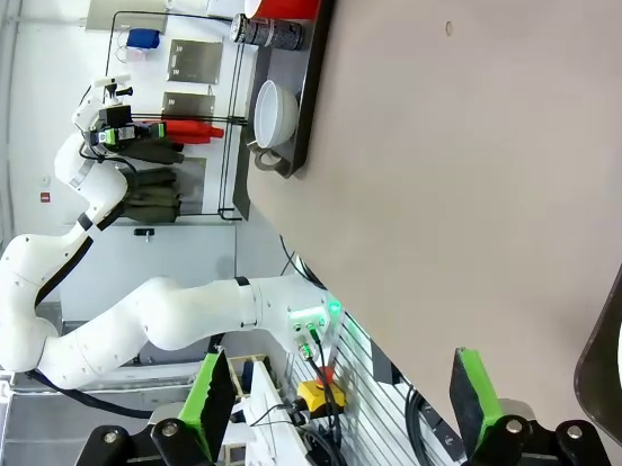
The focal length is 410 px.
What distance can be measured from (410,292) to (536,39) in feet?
0.880

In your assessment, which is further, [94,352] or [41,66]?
[41,66]

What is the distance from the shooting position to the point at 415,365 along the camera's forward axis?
0.398 m

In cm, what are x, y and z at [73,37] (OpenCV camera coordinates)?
(-204.7, -167.5, 281.6)

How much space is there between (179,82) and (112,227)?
5.018 ft

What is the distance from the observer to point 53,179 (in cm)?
327.1

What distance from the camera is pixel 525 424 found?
0.084 metres

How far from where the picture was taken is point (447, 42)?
34.5 cm

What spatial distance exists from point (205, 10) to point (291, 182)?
3157mm

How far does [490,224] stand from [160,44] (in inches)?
140.26

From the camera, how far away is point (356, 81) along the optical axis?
0.497m

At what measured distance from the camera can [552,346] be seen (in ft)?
0.823

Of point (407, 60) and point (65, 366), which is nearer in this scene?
point (407, 60)

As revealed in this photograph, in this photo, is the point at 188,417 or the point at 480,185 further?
the point at 480,185

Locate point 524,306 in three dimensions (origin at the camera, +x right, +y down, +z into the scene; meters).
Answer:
(0.161, 0.055, 0.277)

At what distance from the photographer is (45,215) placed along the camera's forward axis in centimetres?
338.3

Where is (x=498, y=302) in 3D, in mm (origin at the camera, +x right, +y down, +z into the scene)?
(150, 55, 301)

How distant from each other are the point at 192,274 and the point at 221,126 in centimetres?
155.7

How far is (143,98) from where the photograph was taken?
331.0cm

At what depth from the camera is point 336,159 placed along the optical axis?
21.58 inches

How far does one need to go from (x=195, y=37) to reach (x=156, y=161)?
1202 mm

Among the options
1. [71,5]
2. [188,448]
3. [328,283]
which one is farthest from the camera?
[71,5]

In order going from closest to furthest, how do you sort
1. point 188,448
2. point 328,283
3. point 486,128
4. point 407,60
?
point 188,448
point 486,128
point 407,60
point 328,283
